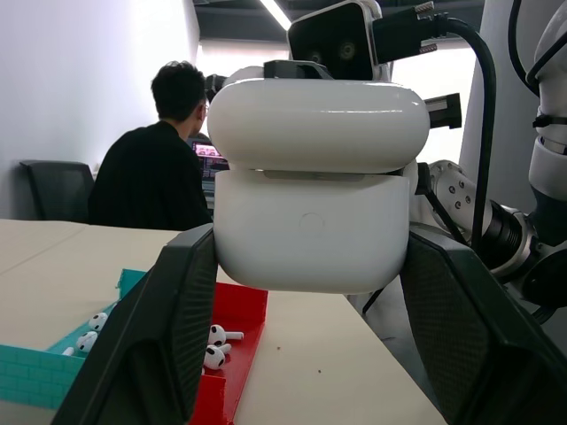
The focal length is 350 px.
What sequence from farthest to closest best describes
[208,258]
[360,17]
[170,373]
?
[360,17]
[208,258]
[170,373]

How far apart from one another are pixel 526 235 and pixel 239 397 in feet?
0.835

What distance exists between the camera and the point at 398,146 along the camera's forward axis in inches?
3.00

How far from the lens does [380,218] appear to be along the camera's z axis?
0.279ft

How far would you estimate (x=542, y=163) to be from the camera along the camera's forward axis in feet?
0.891

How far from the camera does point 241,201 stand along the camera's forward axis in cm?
8.8

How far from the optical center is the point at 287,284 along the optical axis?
0.088 m

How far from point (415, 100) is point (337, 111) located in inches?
0.74

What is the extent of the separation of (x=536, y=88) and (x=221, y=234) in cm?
31.0

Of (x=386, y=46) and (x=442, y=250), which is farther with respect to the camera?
(x=386, y=46)

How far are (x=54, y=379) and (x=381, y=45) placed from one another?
0.889 ft

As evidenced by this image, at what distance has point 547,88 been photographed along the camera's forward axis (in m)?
0.265

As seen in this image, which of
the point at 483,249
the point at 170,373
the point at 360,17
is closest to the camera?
the point at 170,373

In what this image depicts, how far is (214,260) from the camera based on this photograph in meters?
0.093

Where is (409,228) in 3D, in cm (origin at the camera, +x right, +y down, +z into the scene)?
(3.5, 0.4, 9.5)

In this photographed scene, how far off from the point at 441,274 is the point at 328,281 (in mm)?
26

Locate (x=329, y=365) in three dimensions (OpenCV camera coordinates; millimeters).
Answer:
(41, 132, 303)

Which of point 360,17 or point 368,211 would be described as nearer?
point 368,211

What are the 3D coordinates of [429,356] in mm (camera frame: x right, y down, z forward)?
(32, 31, 76)

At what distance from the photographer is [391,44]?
6.81 inches

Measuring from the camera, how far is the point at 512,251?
274mm

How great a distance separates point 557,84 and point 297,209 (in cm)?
28.0

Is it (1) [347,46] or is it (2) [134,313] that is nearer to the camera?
(2) [134,313]
